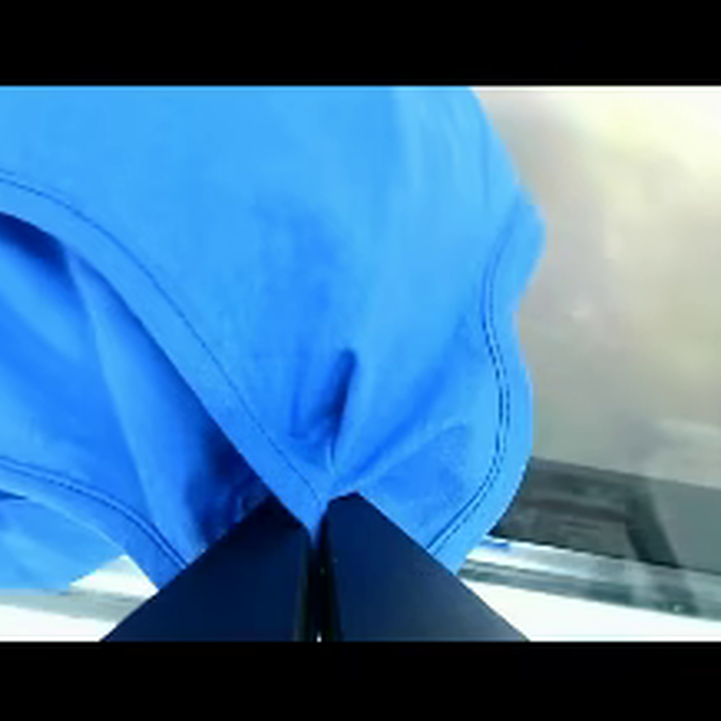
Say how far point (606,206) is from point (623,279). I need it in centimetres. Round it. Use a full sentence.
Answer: Between point (606,206) and point (623,279), the distance is 3 centimetres.
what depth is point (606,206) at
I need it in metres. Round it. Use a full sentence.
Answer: Looking through the camera, point (606,206) is about 0.31 metres away.
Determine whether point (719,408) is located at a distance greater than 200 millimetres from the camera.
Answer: Yes.
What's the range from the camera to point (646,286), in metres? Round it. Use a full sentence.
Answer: Looking through the camera, point (646,286) is about 0.32 metres away.
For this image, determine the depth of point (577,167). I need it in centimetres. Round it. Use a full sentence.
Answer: In this image, the depth of point (577,167) is roughly 30 centimetres.
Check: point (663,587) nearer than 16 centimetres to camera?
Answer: No.
